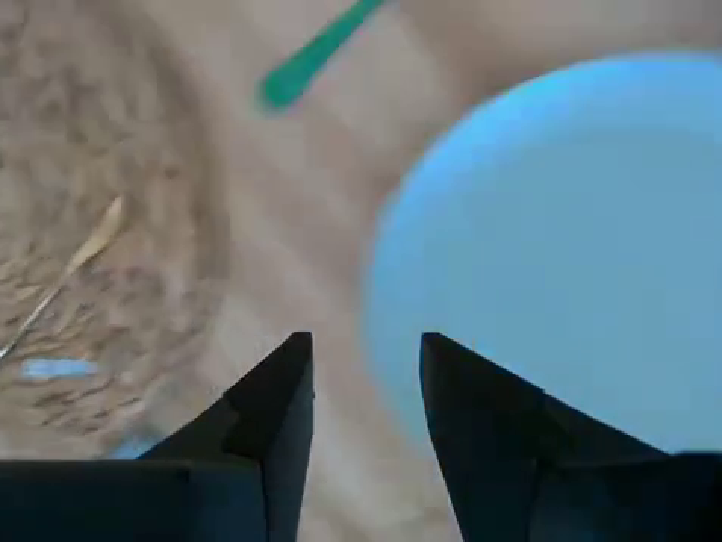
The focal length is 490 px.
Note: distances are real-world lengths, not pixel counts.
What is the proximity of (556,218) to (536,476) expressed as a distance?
0.791ft

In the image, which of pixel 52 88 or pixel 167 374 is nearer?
pixel 52 88

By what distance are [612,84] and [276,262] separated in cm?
20.7

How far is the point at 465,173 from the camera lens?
27.3 centimetres

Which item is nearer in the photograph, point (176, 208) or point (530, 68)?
point (530, 68)

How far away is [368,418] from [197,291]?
14.4 cm

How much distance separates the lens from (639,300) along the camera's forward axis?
286 mm

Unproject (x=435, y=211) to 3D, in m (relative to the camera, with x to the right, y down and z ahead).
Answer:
(0.041, -0.034, 0.282)

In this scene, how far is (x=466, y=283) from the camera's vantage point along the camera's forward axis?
299 mm

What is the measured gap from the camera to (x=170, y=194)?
0.985 feet

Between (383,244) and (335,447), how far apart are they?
157 millimetres

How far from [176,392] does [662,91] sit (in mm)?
353

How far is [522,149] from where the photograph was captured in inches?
10.54

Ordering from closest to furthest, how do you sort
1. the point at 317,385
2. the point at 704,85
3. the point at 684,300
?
1. the point at 704,85
2. the point at 684,300
3. the point at 317,385

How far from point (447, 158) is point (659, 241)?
0.402 feet

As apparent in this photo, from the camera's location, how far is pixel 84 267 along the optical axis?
12.80 inches

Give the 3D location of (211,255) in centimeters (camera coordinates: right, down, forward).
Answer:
(-9.7, -1.0, 31.0)

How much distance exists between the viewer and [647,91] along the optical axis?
0.246 meters

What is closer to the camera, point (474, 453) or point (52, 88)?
point (474, 453)

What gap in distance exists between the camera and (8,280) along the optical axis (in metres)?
0.339

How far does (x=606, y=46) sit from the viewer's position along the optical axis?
25.4cm

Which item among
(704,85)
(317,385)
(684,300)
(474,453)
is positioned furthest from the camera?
(317,385)

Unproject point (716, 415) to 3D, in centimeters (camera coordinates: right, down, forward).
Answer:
(20.2, 8.3, 29.5)
